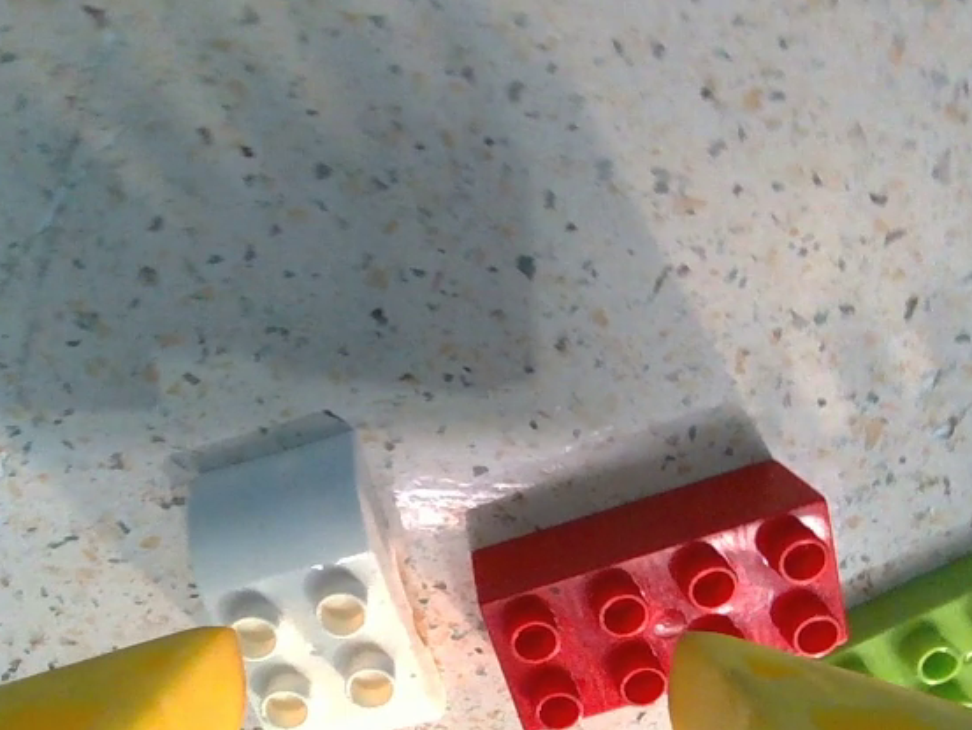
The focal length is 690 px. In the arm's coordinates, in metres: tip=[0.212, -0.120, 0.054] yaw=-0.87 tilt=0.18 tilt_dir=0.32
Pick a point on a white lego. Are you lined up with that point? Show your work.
White lego: pixel (313, 611)
Spot straight below the gripper: (439, 519)
Offset right in the picture ~ -0.023 m
Offset up in the picture ~ -0.007 m
Picture right, in the arm's axes = (cos(yaw), sin(yaw)) = (cos(-0.87), sin(-0.87)) = (0.645, -0.764)
Picture up, in the arm's axes = (-sin(yaw), cos(yaw)) = (0.764, 0.645)
Move = offset right * picture right + offset up * picture up = -0.023 * (0.645, -0.764) + (-0.007) * (0.764, 0.645) = (-0.020, 0.013) m
Target = tip + move = (0.212, -0.120) + (-0.020, 0.013) = (0.192, -0.107) m
Distance to move = sqrt((-0.020)**2 + 0.013**2) = 0.024 m
Lined up (within 0.02 m)? 0.024 >= 0.02, so no
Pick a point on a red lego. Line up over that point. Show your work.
Red lego: pixel (656, 593)
Spot straight below the gripper: (439, 519)
Offset right in the picture ~ 0.039 m
Offset up in the picture ~ -0.007 m
Picture right, in the arm's axes = (cos(yaw), sin(yaw)) = (cos(-0.87), sin(-0.87)) = (0.645, -0.764)
Picture up, in the arm's axes = (-sin(yaw), cos(yaw)) = (0.764, 0.645)
Move = offset right * picture right + offset up * picture up = 0.039 * (0.645, -0.764) + (-0.007) * (0.764, 0.645) = (0.020, -0.034) m
Target = tip + move = (0.212, -0.120) + (0.020, -0.034) = (0.232, -0.154) m
Distance to move = sqrt(0.020**2 + (-0.034)**2) = 0.039 m
Lined up already (within 0.02 m)? 0.039 >= 0.02, so no
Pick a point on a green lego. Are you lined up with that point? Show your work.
Green lego: pixel (937, 646)
Spot straight below the gripper: (439, 519)
Offset right in the picture ~ 0.098 m
Offset up in the picture ~ -0.024 m
Picture right, in the arm's axes = (cos(yaw), sin(yaw)) = (cos(-0.87), sin(-0.87)) = (0.645, -0.764)
Picture up, in the arm's axes = (-sin(yaw), cos(yaw)) = (0.764, 0.645)
Move = offset right * picture right + offset up * picture up = 0.098 * (0.645, -0.764) + (-0.024) * (0.764, 0.645) = (0.045, -0.090) m
Target = tip + move = (0.212, -0.120) + (0.045, -0.090) = (0.257, -0.210) m
Distance to move = sqrt(0.045**2 + (-0.090)**2) = 0.101 m
Lined up (within 0.02 m)? 0.101 >= 0.02, so no
